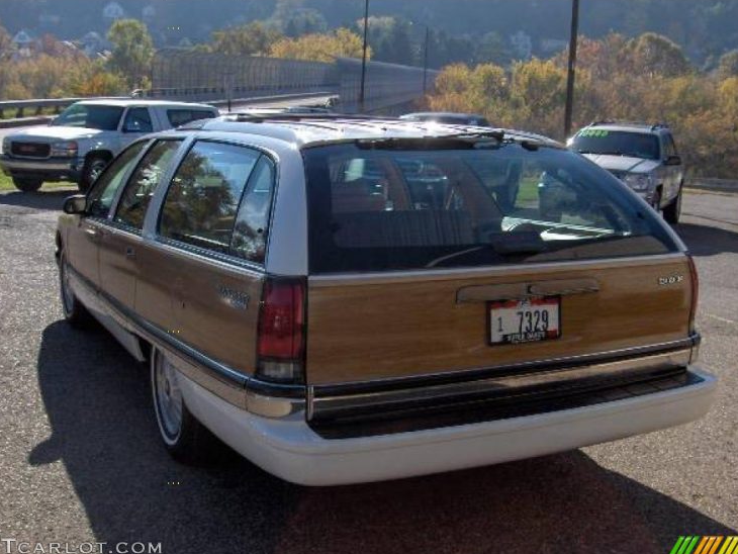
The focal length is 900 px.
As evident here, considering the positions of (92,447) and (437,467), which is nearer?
(437,467)

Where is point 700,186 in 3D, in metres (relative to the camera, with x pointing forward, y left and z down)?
(40.78, -14.95, -4.09)

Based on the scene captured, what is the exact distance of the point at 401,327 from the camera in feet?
11.4

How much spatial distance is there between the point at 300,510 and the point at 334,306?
1.11 metres

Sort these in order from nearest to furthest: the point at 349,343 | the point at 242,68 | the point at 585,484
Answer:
the point at 349,343, the point at 585,484, the point at 242,68

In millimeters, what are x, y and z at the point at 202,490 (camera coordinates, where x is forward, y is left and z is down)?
(4130, 761, 978)

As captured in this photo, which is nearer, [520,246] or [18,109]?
[520,246]

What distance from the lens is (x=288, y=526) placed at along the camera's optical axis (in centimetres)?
382

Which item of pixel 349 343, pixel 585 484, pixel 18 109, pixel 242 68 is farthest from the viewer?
pixel 242 68

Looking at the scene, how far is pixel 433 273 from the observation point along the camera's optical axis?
11.5 ft

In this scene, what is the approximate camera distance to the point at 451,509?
4.04m

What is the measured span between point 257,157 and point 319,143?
0.33 meters

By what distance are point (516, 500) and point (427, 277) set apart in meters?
1.29

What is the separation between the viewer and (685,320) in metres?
4.17

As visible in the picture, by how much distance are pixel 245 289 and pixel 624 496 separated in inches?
80.1

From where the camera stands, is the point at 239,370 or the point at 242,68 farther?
the point at 242,68

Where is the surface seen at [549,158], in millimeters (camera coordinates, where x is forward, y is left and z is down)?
(4501, -899, -592)

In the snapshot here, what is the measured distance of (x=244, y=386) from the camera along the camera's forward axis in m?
3.48

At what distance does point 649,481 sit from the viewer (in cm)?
436

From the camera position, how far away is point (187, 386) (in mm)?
4023

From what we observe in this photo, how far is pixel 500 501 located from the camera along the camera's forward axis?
162 inches

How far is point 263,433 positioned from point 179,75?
4251 centimetres

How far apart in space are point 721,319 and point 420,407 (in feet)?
18.1
